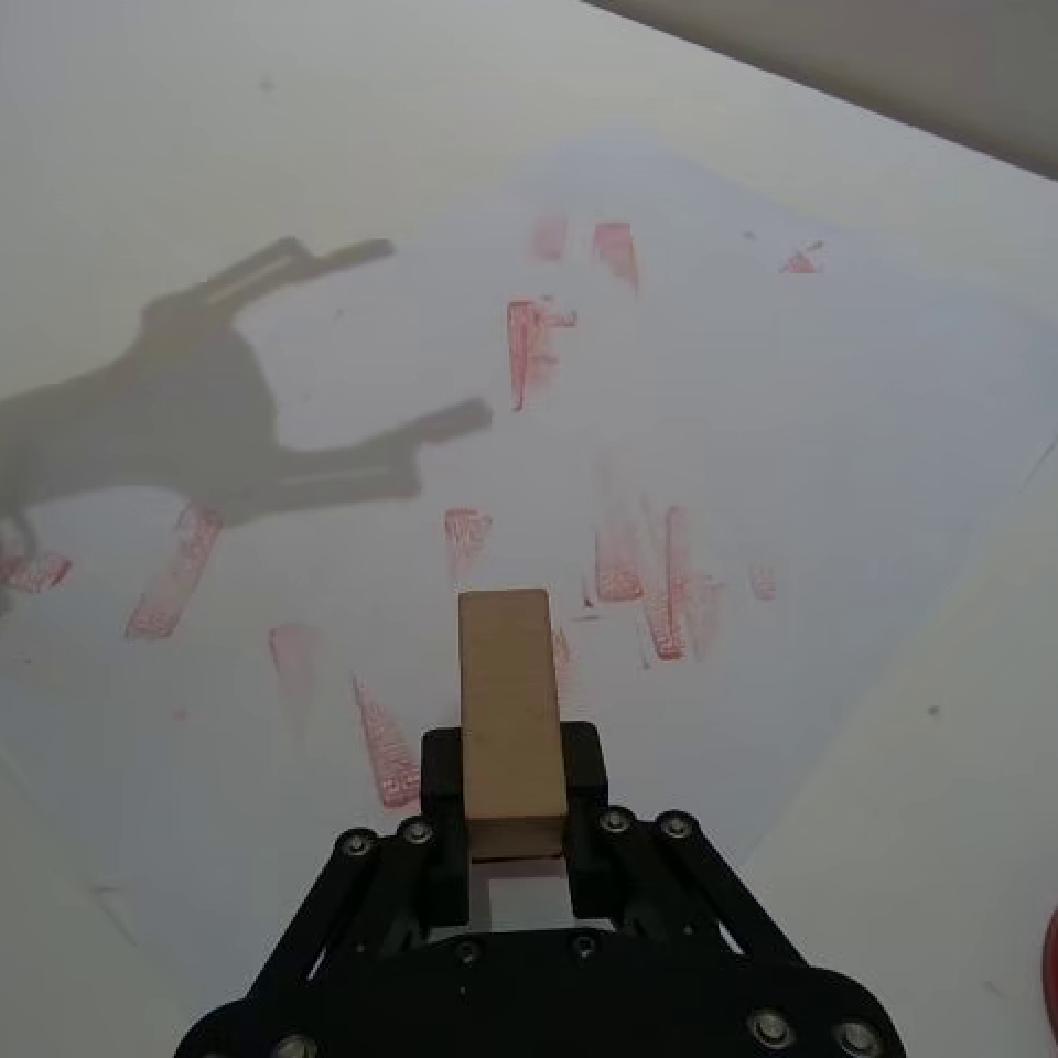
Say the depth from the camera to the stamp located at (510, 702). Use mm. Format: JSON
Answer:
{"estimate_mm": 161}
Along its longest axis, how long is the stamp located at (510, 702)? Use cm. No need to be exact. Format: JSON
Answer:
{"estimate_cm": 5}
